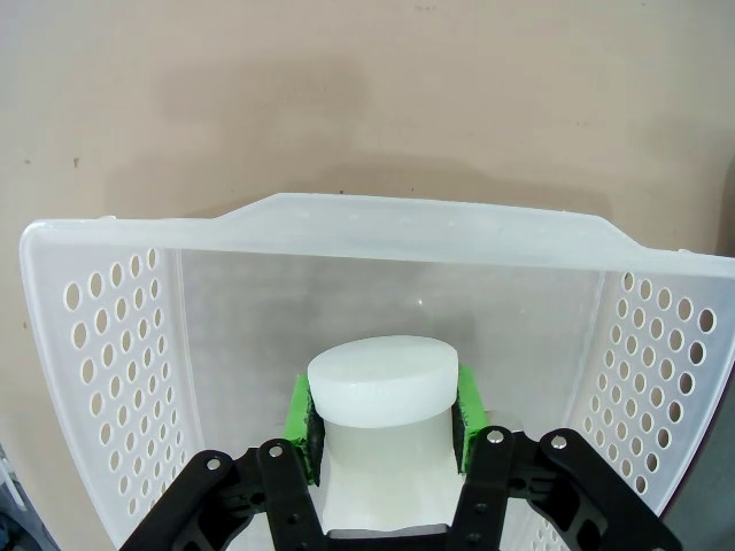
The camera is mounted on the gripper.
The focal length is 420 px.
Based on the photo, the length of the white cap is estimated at 48 mm.
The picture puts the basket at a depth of 164 mm.
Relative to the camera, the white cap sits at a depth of 122 mm.
